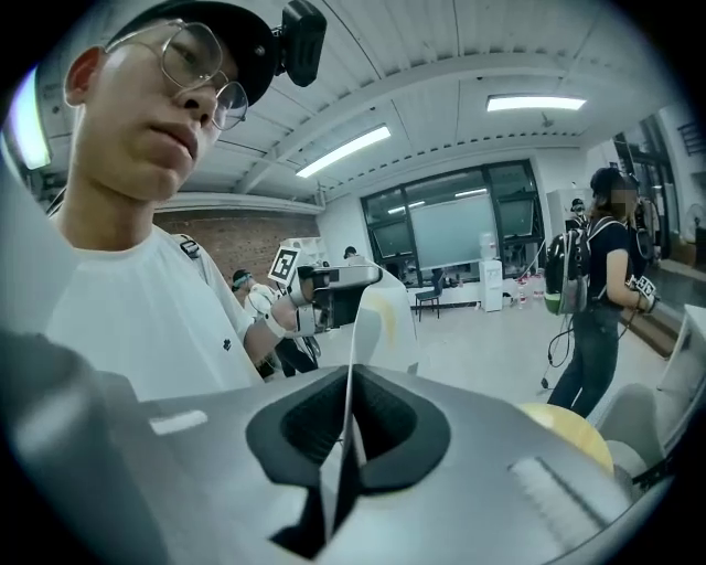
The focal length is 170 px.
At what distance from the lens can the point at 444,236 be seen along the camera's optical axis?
286.2cm

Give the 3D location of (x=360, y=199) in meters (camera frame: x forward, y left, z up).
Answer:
(3.257, -0.097, 1.741)

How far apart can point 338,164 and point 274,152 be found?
45.72 inches

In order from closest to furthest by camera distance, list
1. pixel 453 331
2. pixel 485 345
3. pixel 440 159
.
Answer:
pixel 485 345 < pixel 453 331 < pixel 440 159

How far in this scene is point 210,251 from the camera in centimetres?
194.9

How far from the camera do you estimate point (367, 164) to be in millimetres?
2764

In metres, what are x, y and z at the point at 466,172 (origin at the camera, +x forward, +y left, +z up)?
(2.376, -1.996, 1.995)

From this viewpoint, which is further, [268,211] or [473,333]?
[268,211]

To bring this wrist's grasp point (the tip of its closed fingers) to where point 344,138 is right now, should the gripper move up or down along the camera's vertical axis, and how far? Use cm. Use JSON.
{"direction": "up", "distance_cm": 196.5}

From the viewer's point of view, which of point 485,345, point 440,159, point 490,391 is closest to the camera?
point 490,391

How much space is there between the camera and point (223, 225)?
2119 millimetres

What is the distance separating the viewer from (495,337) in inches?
63.17

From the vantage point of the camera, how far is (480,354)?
1478 millimetres

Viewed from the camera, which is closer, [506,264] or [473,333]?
[473,333]

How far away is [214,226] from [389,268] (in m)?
3.18

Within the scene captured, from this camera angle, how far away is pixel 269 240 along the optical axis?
108.34 inches

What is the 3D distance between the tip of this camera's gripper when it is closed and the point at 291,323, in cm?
24.7

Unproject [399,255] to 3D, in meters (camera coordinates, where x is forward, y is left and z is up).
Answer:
(3.284, -0.894, 0.555)

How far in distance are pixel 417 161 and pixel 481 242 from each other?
5.898 ft

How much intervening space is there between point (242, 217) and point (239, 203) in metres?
0.30

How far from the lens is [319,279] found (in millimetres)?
281

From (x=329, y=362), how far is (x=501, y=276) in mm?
2904

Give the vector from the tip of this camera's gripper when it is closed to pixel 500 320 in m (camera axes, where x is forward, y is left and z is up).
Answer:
(1.718, -1.968, -0.457)

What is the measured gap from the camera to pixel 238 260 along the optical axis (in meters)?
2.28

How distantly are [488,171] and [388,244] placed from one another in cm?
237.1

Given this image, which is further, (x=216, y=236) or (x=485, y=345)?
(x=216, y=236)

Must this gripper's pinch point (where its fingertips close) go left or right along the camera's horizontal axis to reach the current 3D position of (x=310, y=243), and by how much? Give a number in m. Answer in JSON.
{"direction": "left", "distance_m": 0.929}
